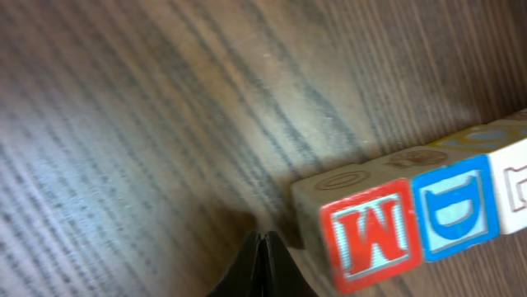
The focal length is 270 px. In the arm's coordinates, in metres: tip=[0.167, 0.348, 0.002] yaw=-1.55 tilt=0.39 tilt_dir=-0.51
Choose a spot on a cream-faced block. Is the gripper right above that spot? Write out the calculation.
Cream-faced block: pixel (496, 140)
Going straight down, the gripper lands at: (254, 232)
Gap right in the picture ≈ 0.084 m
Gap up in the picture ≈ 0.037 m
Picture right, in the arm's axes = (cos(yaw), sin(yaw)) = (cos(-1.55), sin(-1.55)) = (0.021, -1.000)
Picture up, in the arm's axes = (-sin(yaw), cos(yaw)) = (1.000, 0.021)
Move = gap right * picture right + gap up * picture up = 0.084 * (0.021, -1.000) + 0.037 * (1.000, 0.021) = (0.039, -0.083) m
Target = tip + move = (0.167, 0.348) + (0.039, -0.083) = (0.206, 0.265) m
Length of the move = sqrt(0.039^2 + (-0.083)^2) = 0.092 m
Lined up (within 0.02 m)? 0.092 >= 0.02, so no
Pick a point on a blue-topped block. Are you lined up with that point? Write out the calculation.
Blue-topped block: pixel (453, 190)
Going straight down, the gripper lands at: (254, 232)
Gap right in the picture ≈ 0.058 m
Gap up in the picture ≈ 0.023 m
Picture right, in the arm's axes = (cos(yaw), sin(yaw)) = (cos(-1.55), sin(-1.55)) = (0.021, -1.000)
Picture up, in the arm's axes = (-sin(yaw), cos(yaw)) = (1.000, 0.021)
Move = gap right * picture right + gap up * picture up = 0.058 * (0.021, -1.000) + 0.023 * (1.000, 0.021) = (0.024, -0.058) m
Target = tip + move = (0.167, 0.348) + (0.024, -0.058) = (0.191, 0.290) m
Length of the move = sqrt(0.024^2 + (-0.058)^2) = 0.063 m
Lined up (within 0.02 m)? 0.063 >= 0.02, so no
